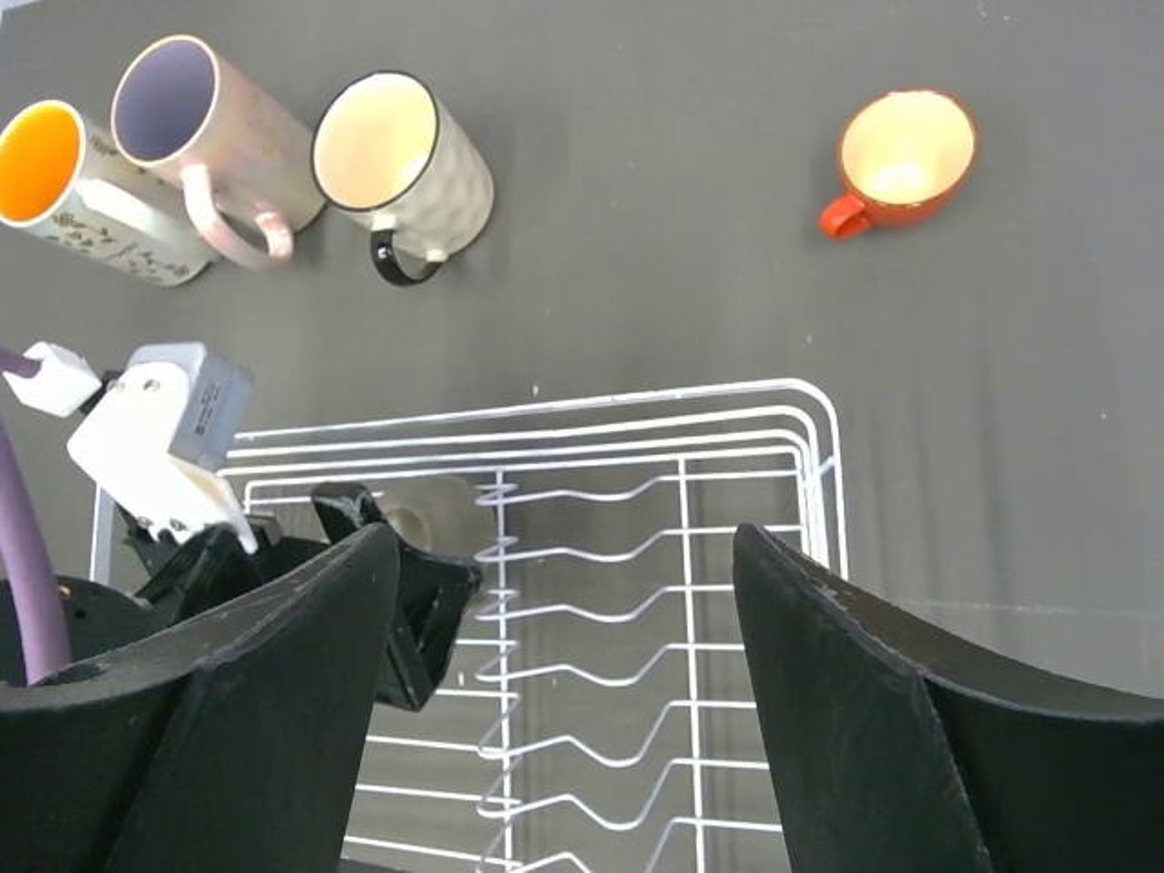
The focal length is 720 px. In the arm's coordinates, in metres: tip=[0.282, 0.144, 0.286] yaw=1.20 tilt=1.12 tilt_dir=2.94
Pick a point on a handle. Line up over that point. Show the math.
Handle: at (842, 219)
Where the gripper would land: (726, 576)
Offset right in the picture ≈ 0.074 m
Offset up in the picture ≈ 0.178 m
Picture right, in the arm's axes = (cos(yaw), sin(yaw)) = (cos(1.20), sin(1.20)) = (0.362, 0.932)
Picture up, in the arm's axes = (-sin(yaw), cos(yaw)) = (-0.932, 0.362)
Move = offset right · picture right + offset up · picture up = 0.074 · (0.362, 0.932) + 0.178 · (-0.932, 0.362) = (-0.139, 0.133) m
Goal = tip + move = (0.282, 0.144) + (-0.139, 0.133) = (0.143, 0.277) m
Distance to move = √((-0.139)² + 0.133²) = 0.192 m
Lined up before moving (within 0.02 m)? 0.192 ≥ 0.02, so no
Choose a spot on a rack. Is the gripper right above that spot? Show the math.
Rack: at (588, 737)
Where the gripper would land: (726, 576)
Offset right in the picture ≈ -0.083 m
Offset up in the picture ≈ -0.090 m
Picture right, in the arm's axes = (cos(yaw), sin(yaw)) = (cos(1.20), sin(1.20)) = (0.362, 0.932)
Picture up, in the arm's axes = (-sin(yaw), cos(yaw)) = (-0.932, 0.362)
Move = offset right · picture right + offset up · picture up = -0.083 · (0.362, 0.932) + (-0.090) · (-0.932, 0.362) = (0.054, -0.110) m
Goal = tip + move = (0.282, 0.144) + (0.054, -0.110) = (0.336, 0.034) m
Distance to move = √(0.054² + (-0.110)²) = 0.123 m
Lined up (within 0.02 m)? 0.123 ≥ 0.02, so no
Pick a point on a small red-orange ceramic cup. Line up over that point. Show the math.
Small red-orange ceramic cup: at (906, 150)
Where the gripper would land: (726, 576)
Offset right in the picture ≈ 0.107 m
Offset up in the picture ≈ 0.208 m
Picture right, in the arm's axes = (cos(yaw), sin(yaw)) = (cos(1.20), sin(1.20)) = (0.362, 0.932)
Picture up, in the arm's axes = (-sin(yaw), cos(yaw)) = (-0.932, 0.362)
Move = offset right · picture right + offset up · picture up = 0.107 · (0.362, 0.932) + 0.208 · (-0.932, 0.362) = (-0.155, 0.175) m
Goal = tip + move = (0.282, 0.144) + (-0.155, 0.175) = (0.127, 0.319) m
Distance to move = √((-0.155)² + 0.175²) = 0.234 m
Lined up before moving (within 0.02 m)? 0.234 ≥ 0.02, so no
